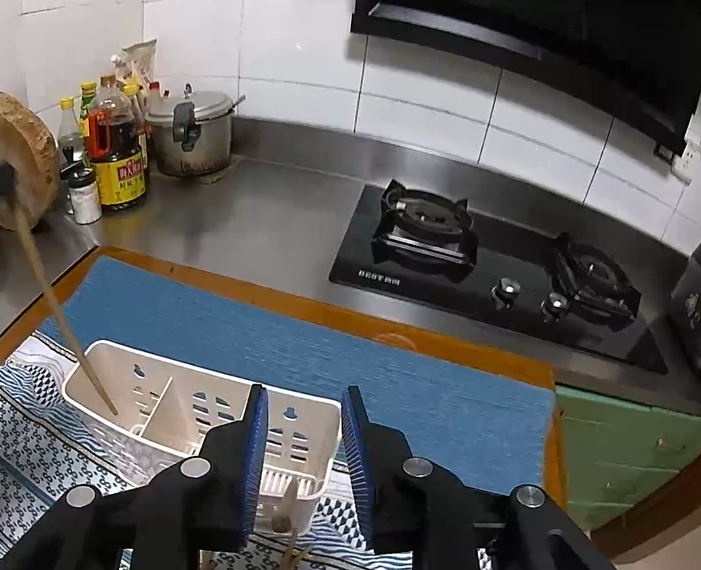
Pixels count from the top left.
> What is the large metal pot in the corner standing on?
The pot is standing on the metal countertop.
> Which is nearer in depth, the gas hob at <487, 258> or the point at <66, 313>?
The point at <66, 313>
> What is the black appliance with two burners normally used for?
It is normally used for cooking food over a flame.
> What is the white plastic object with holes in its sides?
It is a basket with a divider inside.
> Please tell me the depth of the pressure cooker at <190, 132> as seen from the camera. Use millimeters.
678mm
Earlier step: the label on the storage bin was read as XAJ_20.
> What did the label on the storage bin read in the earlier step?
The label on the storage bin read XAJ_20.
